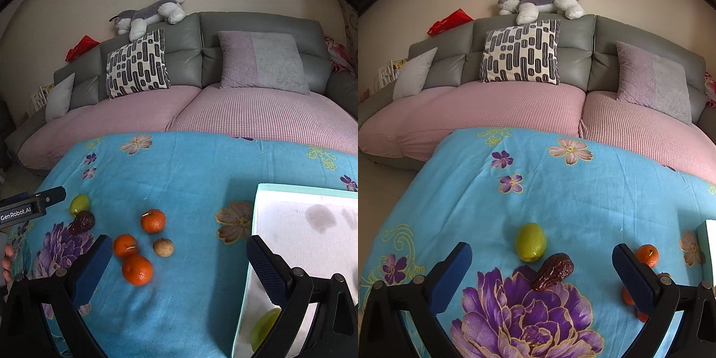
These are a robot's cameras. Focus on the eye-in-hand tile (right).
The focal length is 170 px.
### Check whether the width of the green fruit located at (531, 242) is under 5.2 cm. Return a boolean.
True

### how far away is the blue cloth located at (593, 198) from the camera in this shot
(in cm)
Somewhere near 26.0 cm.

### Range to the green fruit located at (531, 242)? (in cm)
About 18.8 cm from the camera.

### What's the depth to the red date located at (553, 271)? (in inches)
That's 6.6 in.

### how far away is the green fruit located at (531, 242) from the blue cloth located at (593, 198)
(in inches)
Straight line: 5.1 in.

